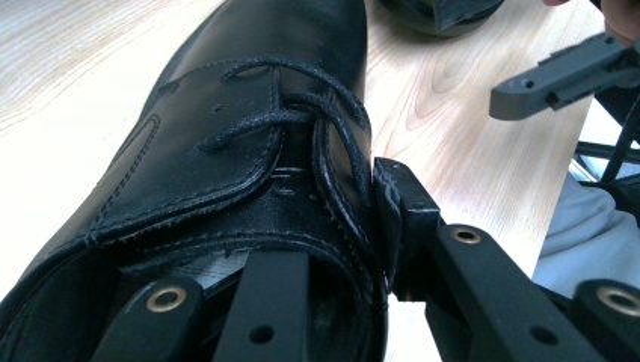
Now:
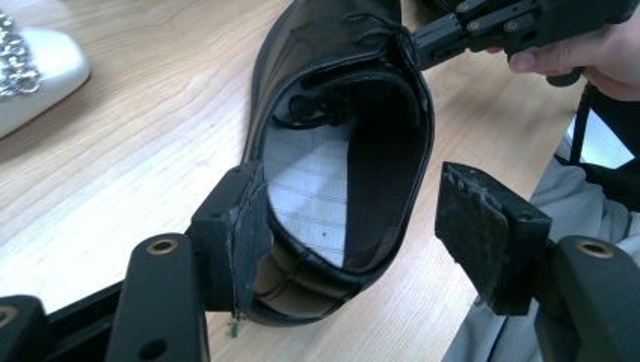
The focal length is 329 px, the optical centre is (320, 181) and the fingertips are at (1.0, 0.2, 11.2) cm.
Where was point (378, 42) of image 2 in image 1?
[264, 145]
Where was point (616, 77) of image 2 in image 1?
out of view
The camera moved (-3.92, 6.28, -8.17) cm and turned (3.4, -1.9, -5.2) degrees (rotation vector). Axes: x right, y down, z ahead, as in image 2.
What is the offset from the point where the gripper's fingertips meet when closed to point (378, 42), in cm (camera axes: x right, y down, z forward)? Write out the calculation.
Same point in image 1: (264, 145)
Lens distortion: small
Without the rotation = (264, 145) rotated by (-3.4, 1.9, 5.2) degrees = (278, 160)
Parallax in y = 160 - 42 = 118 px
Pixels from centre = 160 - 181 = -21 px
Depth = (focal length · move down - pixels from centre · move ahead) / parallax = (329 · 6.28 - (-21) · (-8.17)) / 118 = (2066.12 - 171.57) / 118 = 1894.55 / 118 = 16.1 cm
Right of the camera = (x - centre x) · depth / focal length = (378 - 320) · 16.1 / 329 = 2.8 cm
Down from the camera = (y - centre y) · depth / focal length = (42 - 181) · 16.1 / 329 = -6.8 cm
Offset = (right, down, depth) - fingertips = (2.8, -6.8, 16.1) - (1.0, 0.2, 11.2) = (1.8, -7.0, 4.9) cm
Would the fingertips close on that exact spot? no
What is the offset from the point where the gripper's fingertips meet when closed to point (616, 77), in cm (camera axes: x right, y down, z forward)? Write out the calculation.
Same point in image 1: out of view, so can't triangulate
Depth ≈ 22.8 cm
Right of the camera ≈ 20.8 cm
Down from the camera ≈ -7.3 cm
Offset = (right, down, depth) - fingertips = (20.8, -7.3, 22.8) - (1.0, 0.2, 11.2) = (19.8, -7.5, 11.6) cm
Would the fingertips close on that exact spot? no
